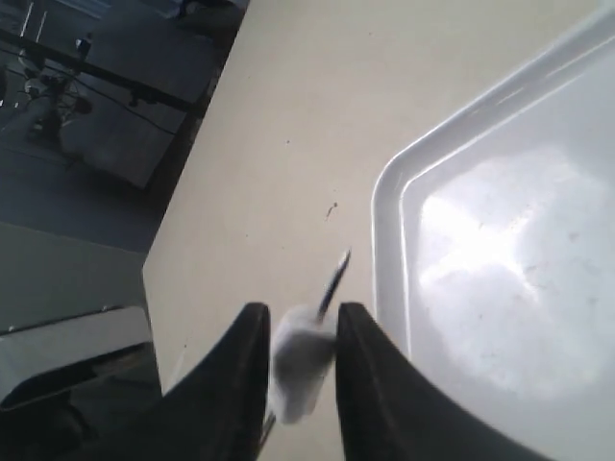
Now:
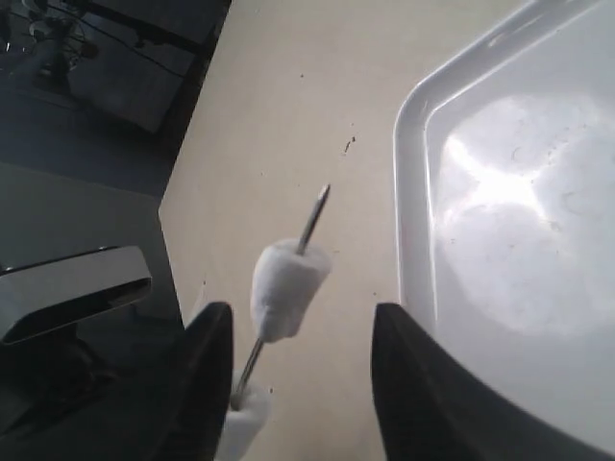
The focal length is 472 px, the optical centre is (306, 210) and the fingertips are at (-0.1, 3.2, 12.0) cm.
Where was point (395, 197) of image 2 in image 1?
[373, 264]
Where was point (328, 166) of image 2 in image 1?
[311, 230]
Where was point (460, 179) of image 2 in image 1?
[433, 249]
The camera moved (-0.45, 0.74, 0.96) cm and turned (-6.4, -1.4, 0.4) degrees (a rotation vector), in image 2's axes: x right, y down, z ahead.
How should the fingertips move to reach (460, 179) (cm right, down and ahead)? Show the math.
Same point in image 1: (433, 249)
Lens distortion: small
With the camera's turn undone = (433, 249) rotated by (6.4, 1.4, -0.4) degrees = (445, 195)
Parallax in y = 195 − 179 = 16 px
Pixels from centre = 195 − 210 = -15 px
Depth = (focal length × move down − pixels from centre × move ahead) ÷ parallax = (472 × 0.74 − (-15) × 0.96) ÷ 16 = (349.28 − (-14.4)) ÷ 16 = 363.68 ÷ 16 = 22.7 cm
Right of the camera = (x − centre x) × depth ÷ focal length = (460 − 306) × 22.7 ÷ 472 = 7.4 cm
Down from the camera = (y − centre y) × depth ÷ focal length = (179 − 210) × 22.7 ÷ 472 = -1.5 cm
Offset = (right, down, depth) − fingertips = (7.4, -1.5, 22.7) − (-0.1, 3.2, 12.0) = (7.5, -4.7, 10.7) cm
If I closed now, would that point be between the fingertips? no
